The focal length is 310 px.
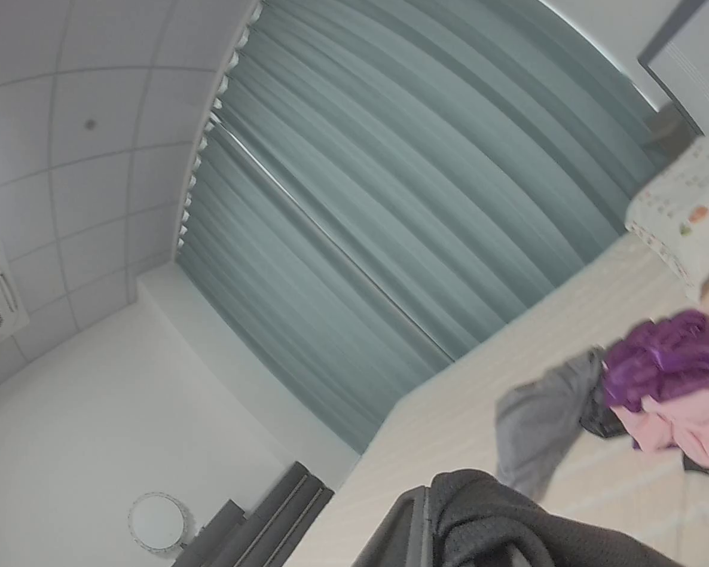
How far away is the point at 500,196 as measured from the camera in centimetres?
137.7

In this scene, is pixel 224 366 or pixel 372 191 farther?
pixel 224 366

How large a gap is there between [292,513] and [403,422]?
1729 millimetres

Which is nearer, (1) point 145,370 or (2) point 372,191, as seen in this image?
(2) point 372,191

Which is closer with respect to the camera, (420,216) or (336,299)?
(420,216)

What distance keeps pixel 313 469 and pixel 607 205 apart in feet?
9.648

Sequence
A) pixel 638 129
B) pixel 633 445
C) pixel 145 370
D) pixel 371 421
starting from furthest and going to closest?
pixel 145 370 > pixel 371 421 > pixel 638 129 > pixel 633 445

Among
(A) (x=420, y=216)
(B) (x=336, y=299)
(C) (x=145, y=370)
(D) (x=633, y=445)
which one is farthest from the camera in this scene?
(C) (x=145, y=370)

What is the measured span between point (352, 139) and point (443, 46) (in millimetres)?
679

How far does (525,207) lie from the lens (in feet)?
4.334

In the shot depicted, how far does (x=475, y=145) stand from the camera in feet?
4.487

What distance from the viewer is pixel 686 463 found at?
181mm

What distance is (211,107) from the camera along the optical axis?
2.240 meters

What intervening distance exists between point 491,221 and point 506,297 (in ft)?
1.360

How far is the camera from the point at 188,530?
2015mm

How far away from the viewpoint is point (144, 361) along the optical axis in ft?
9.270

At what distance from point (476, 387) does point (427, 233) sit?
3.070 feet

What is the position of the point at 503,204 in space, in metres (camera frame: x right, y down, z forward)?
(0.700, -0.405, 1.378)

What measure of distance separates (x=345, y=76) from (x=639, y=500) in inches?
79.63

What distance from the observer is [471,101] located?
130.8 cm

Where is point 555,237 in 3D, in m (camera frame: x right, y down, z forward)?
(0.940, -0.250, 1.280)

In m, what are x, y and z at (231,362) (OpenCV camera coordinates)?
(-1.181, 0.708, 2.849)

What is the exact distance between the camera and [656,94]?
2.469ft
